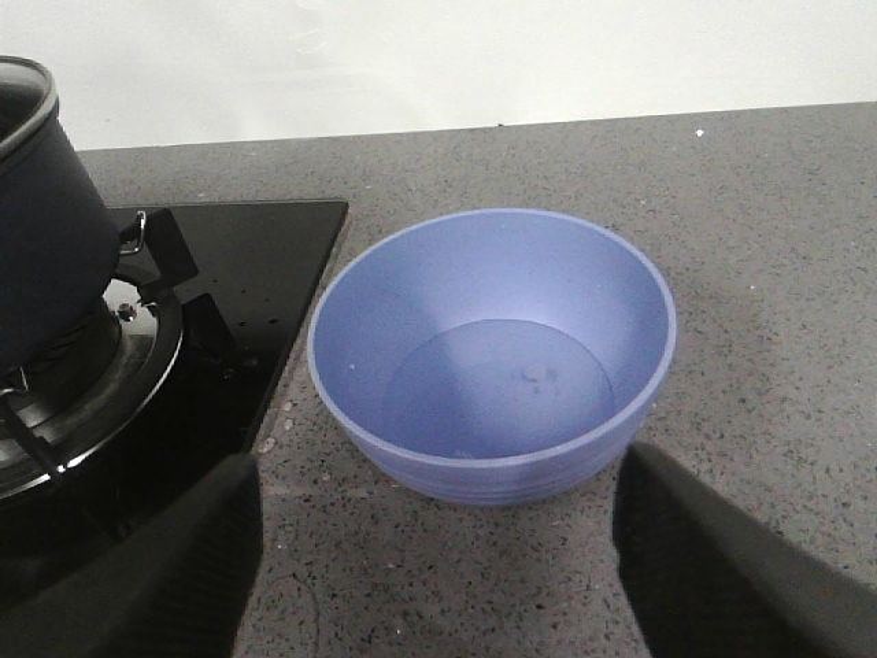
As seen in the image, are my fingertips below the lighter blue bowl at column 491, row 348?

Yes.

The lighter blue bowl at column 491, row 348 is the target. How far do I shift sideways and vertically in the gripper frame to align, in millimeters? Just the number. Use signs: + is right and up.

[27, -65]

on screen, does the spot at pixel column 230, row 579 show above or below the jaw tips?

Below.

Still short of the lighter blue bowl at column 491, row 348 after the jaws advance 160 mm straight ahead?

Yes.

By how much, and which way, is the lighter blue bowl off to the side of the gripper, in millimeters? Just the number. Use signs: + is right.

27

